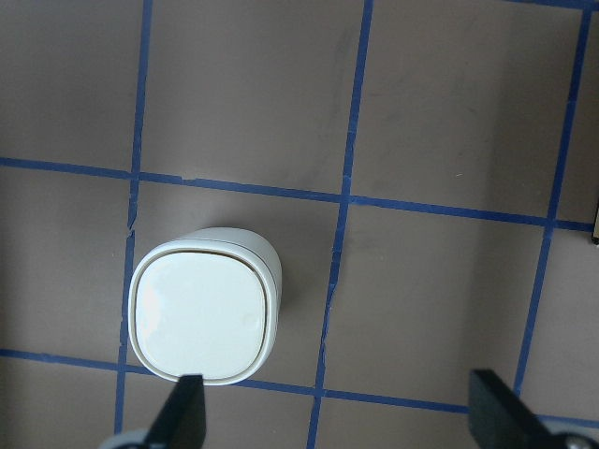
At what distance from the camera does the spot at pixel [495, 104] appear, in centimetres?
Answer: 47.9
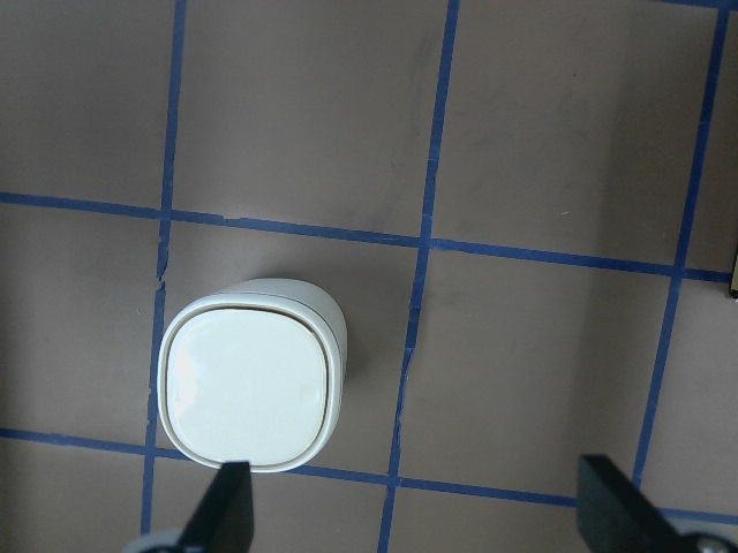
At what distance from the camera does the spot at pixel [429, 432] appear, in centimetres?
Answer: 52.3
